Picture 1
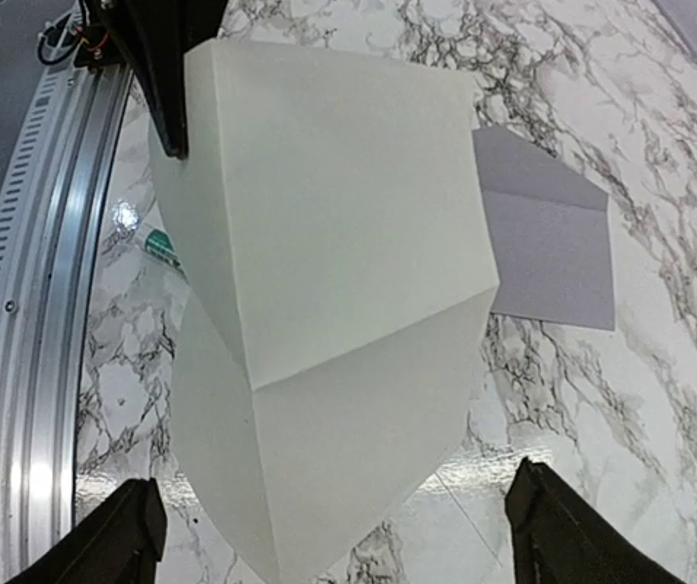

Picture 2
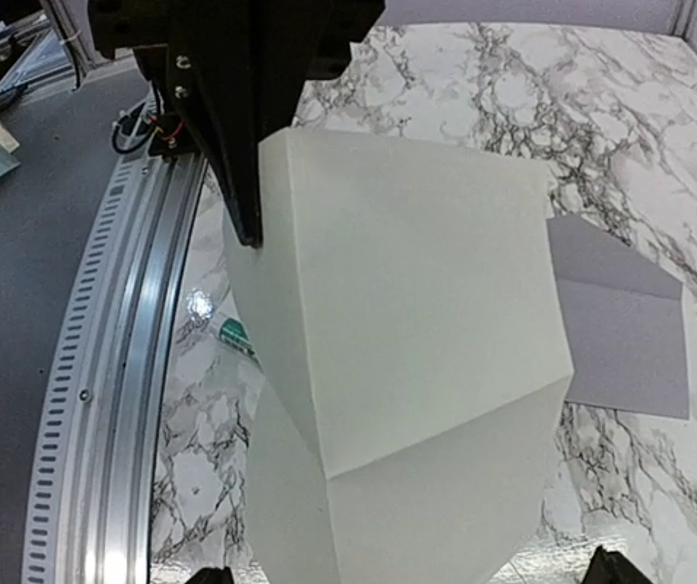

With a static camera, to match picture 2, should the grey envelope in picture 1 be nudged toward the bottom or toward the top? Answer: Toward the bottom.
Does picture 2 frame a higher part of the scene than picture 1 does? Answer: Yes.
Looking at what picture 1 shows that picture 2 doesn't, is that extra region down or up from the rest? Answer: Down.
